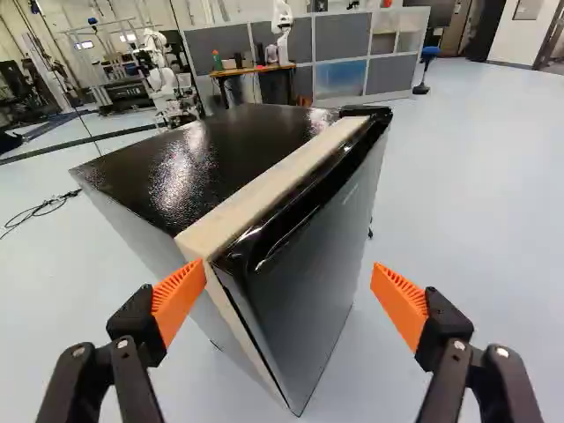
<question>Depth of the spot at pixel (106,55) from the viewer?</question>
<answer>About 193.0 in from the camera.</answer>
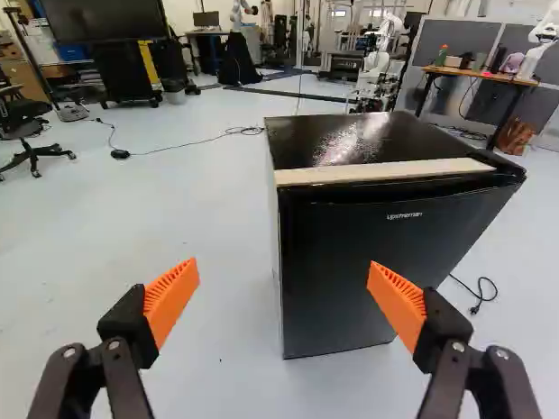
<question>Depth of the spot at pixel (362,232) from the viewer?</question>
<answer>About 16.1 in from the camera.</answer>
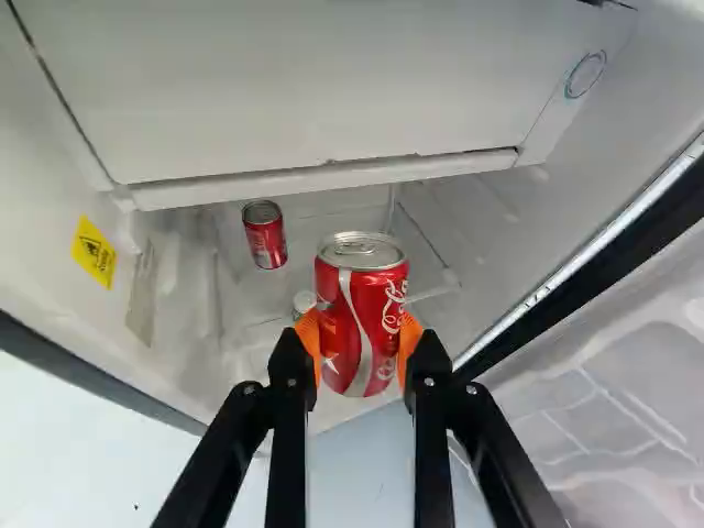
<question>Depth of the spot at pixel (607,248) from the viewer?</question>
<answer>About 10.4 in from the camera.</answer>
